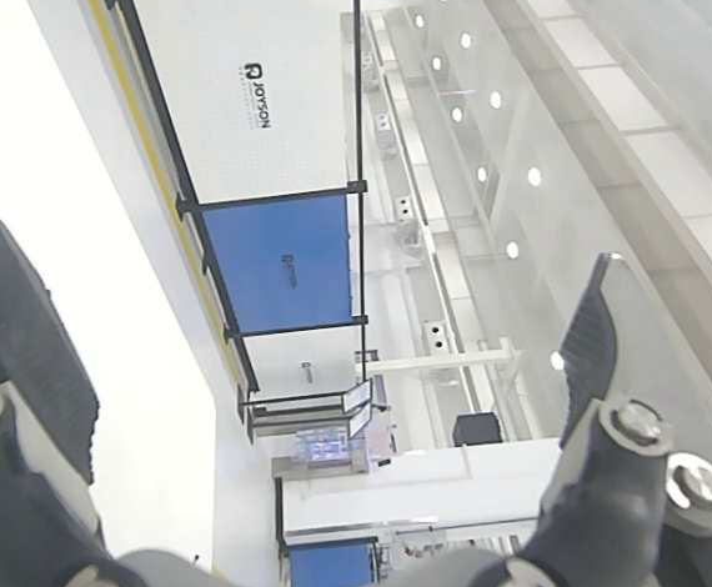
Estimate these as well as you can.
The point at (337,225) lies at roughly 3.3 m from the camera.
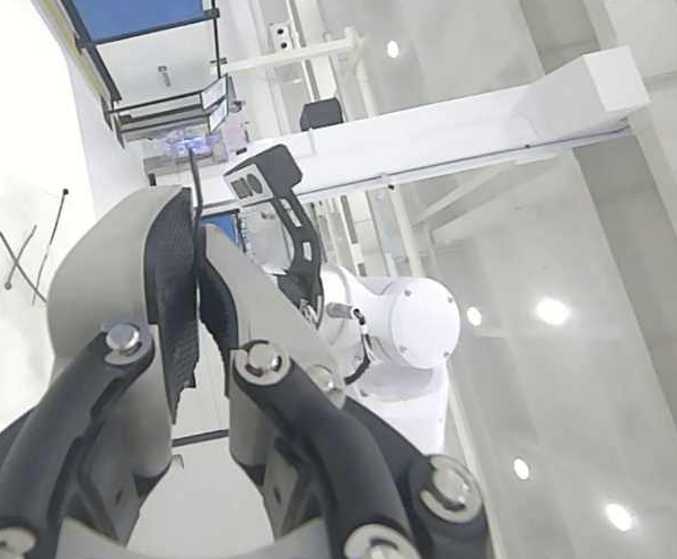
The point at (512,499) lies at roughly 4.7 m from the camera.
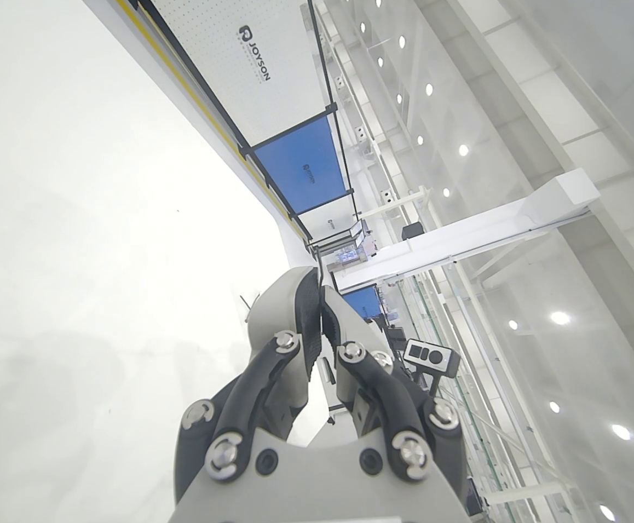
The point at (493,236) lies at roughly 2.8 m from the camera.
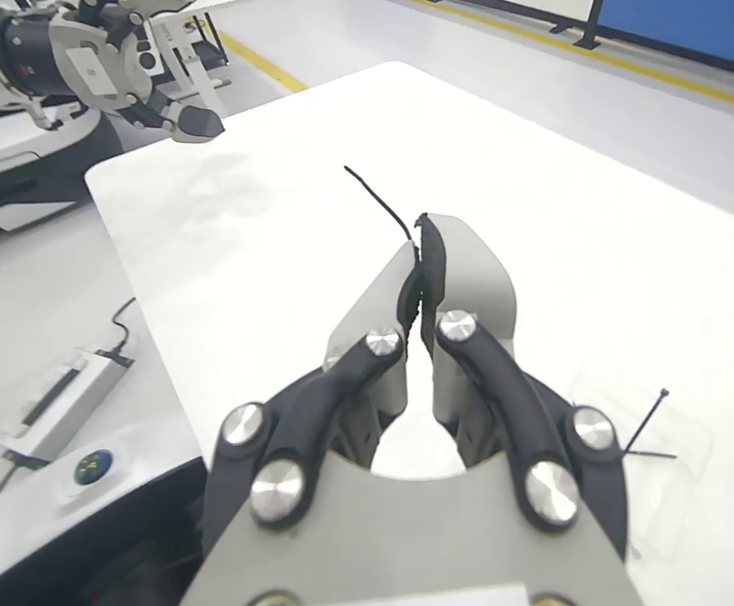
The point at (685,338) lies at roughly 0.3 m from the camera.
